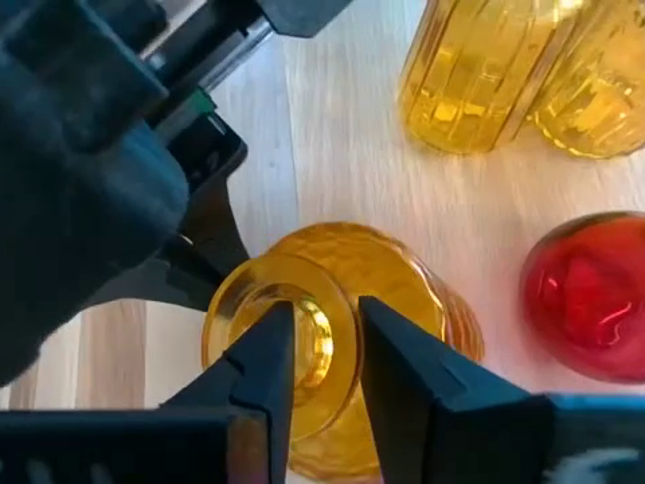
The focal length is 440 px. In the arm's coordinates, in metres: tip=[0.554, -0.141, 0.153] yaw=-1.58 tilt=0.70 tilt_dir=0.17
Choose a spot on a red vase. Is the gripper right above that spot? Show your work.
Red vase: pixel (612, 280)
Where the gripper would land: (324, 316)
Offset right in the picture ≈ 0.102 m
Offset up in the picture ≈ 0.021 m
Picture right, in the arm's axes = (cos(yaw), sin(yaw)) = (cos(-1.58), sin(-1.58)) = (-0.009, -1.000)
Picture up, in the arm's axes = (-sin(yaw), cos(yaw)) = (1.000, -0.009)
Move = offset right × picture right + offset up × picture up = 0.102 × (-0.009, -1.000) + 0.021 × (1.000, -0.009) = (0.020, -0.102) m
New position = tip + move = (0.554, -0.141) + (0.020, -0.102) = (0.574, -0.243) m
Length of the move = √(0.020² + (-0.102)²) = 0.104 m
Lined up (within 0.02 m)? 0.104 ≥ 0.02, so no
